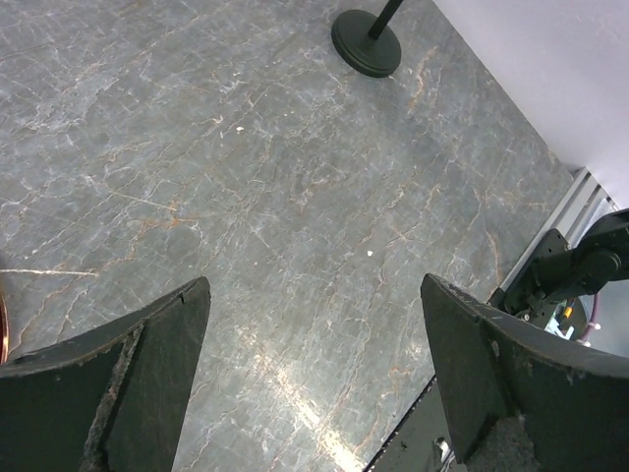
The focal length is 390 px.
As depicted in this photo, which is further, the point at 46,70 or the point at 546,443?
the point at 46,70

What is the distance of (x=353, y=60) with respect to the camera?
0.53m

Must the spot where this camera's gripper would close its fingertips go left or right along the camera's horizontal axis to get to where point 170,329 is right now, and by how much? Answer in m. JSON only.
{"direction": "left", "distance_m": 0.041}

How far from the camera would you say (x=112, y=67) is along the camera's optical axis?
0.39m

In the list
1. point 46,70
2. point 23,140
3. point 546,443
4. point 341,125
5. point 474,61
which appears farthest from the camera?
point 474,61

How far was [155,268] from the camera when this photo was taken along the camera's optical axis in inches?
13.52

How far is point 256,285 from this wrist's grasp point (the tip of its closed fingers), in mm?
238

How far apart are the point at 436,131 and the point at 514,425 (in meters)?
0.55

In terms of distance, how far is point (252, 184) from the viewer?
412mm

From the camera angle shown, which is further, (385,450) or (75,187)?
(385,450)

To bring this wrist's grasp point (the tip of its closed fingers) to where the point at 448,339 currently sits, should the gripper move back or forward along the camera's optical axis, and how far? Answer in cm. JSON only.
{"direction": "back", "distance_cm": 3.1}

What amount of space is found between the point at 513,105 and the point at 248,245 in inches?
22.44

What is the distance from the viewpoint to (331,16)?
0.56 meters

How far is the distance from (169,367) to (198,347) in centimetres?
2.6

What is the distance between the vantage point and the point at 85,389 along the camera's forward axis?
0.07m

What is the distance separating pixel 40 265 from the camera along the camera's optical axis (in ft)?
1.01

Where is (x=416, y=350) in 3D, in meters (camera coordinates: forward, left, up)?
(0.429, -0.107, -0.126)

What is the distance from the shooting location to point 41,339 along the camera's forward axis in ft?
0.96

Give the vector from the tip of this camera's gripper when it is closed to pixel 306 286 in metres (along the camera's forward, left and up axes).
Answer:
(0.250, 0.013, -0.032)

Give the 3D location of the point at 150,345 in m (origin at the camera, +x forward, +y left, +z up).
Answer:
(0.097, 0.043, -0.027)

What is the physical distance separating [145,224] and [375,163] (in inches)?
11.26

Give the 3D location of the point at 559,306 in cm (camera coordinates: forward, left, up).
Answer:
(55.5, -34.8, -10.0)

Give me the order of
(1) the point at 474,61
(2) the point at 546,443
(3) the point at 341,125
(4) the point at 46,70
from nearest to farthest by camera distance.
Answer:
(2) the point at 546,443, (4) the point at 46,70, (3) the point at 341,125, (1) the point at 474,61

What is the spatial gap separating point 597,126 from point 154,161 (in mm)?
721

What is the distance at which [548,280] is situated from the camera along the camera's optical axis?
1.682 feet

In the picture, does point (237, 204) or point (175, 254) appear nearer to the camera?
point (175, 254)

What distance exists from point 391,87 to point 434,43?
0.542 feet
